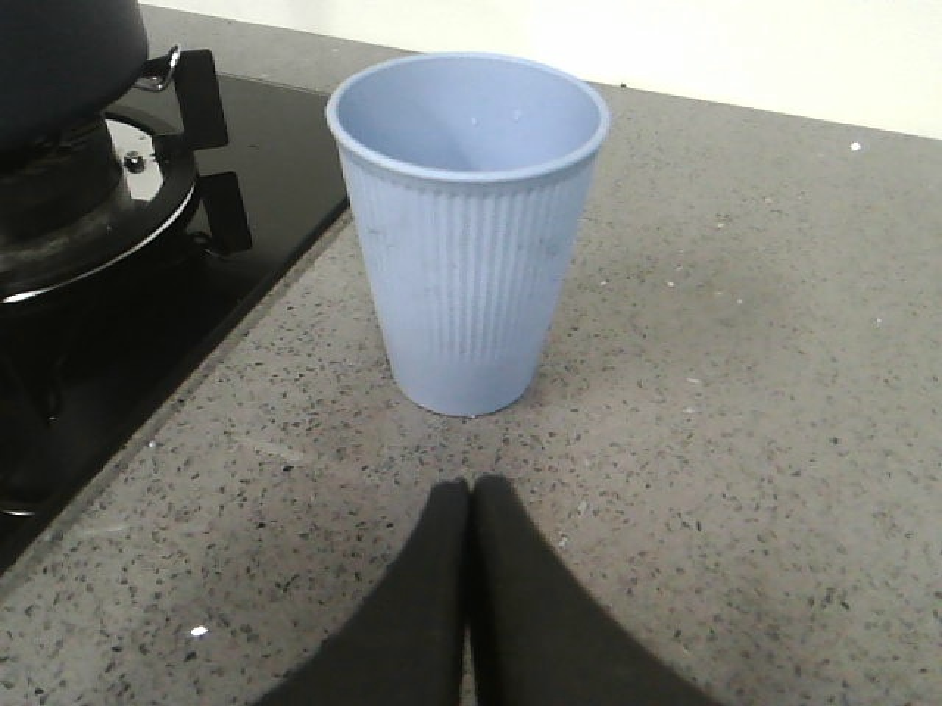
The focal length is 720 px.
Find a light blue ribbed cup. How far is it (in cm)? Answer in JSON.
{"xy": [468, 150], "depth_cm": 25.9}
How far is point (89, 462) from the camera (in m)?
0.237
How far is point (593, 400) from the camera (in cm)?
27.0
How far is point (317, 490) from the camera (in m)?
0.236
